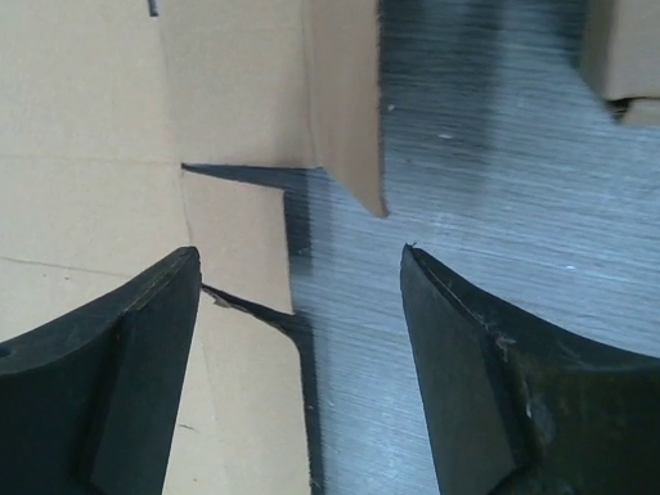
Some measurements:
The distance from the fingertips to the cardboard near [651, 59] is 9.8 centimeters.
